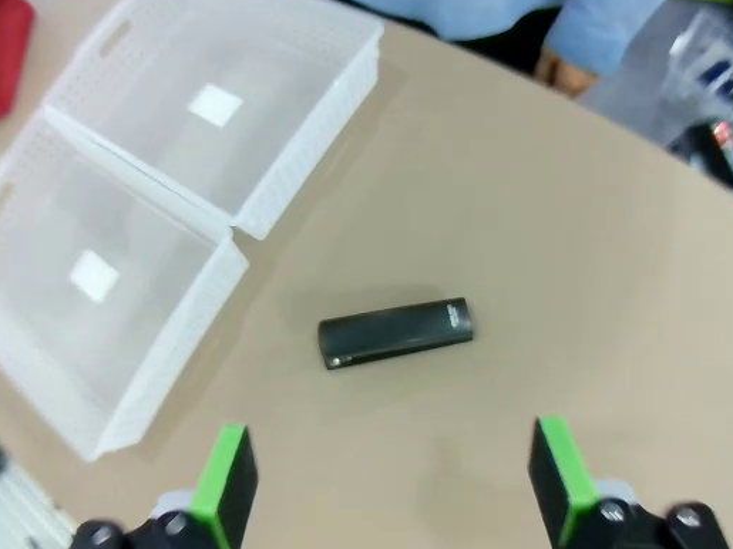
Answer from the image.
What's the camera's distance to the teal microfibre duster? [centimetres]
This image doesn't seem to have a teal microfibre duster in it.

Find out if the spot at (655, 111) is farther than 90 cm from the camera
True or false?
true

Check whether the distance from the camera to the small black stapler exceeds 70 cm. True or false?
false

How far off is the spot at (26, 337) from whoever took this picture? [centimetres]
44.8 cm

